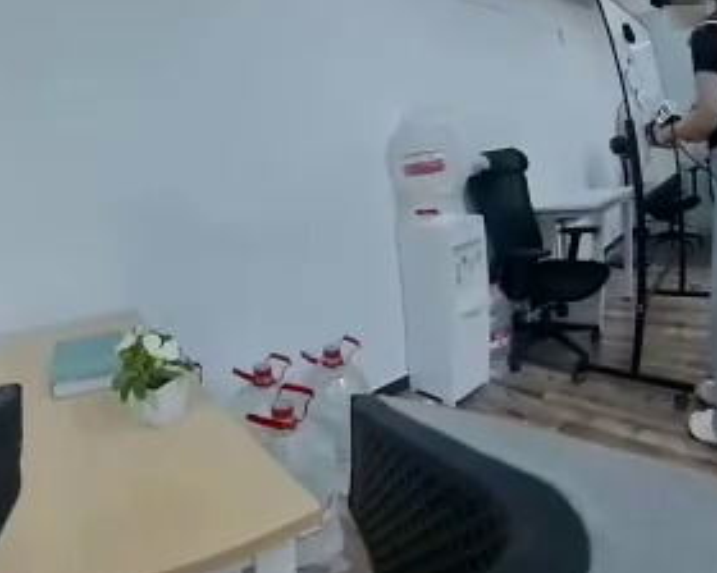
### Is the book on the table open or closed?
Closed

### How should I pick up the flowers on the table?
Grip the white pot gently around its sides and keep it upright, without squeezing the leaves or petals.

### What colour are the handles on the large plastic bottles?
Red

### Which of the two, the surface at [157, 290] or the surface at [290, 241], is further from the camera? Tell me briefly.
The surface at [290, 241] sits farther back.

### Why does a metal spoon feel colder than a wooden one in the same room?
Metal conducts heat away from your hand faster than wood does, so it feels colder even at the same temperature.

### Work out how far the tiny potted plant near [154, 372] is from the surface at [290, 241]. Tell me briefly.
Just about 1.07 metres.

